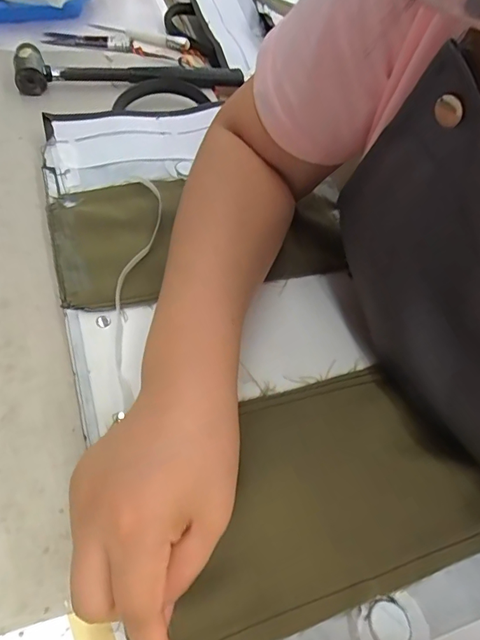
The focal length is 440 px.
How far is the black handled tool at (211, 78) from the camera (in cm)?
47.8
